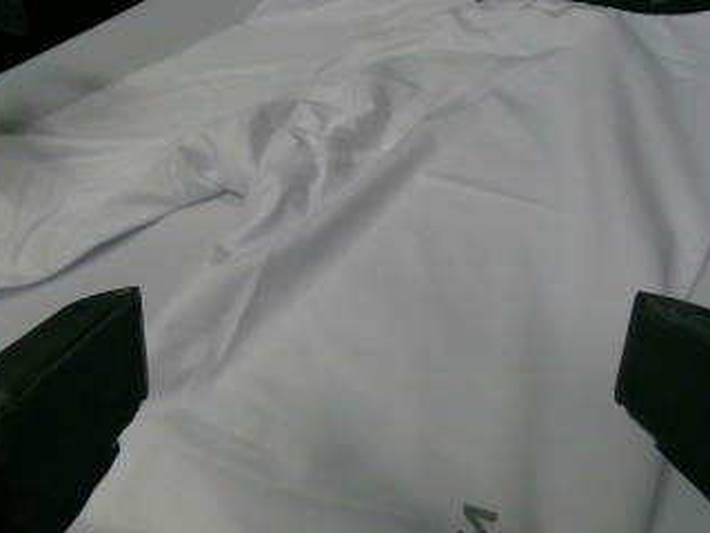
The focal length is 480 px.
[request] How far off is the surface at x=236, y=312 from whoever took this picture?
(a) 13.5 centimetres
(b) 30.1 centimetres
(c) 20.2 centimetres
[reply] c
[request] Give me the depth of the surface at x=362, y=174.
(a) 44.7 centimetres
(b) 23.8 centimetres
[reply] b
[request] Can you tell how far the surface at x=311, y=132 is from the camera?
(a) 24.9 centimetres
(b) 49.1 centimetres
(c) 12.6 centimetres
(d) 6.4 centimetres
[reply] a
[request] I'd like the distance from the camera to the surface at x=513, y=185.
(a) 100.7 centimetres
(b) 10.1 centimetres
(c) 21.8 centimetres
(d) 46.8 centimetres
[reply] c
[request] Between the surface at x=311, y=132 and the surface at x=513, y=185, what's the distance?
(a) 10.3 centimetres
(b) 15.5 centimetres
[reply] a
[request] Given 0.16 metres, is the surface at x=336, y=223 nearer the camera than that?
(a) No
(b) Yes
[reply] a
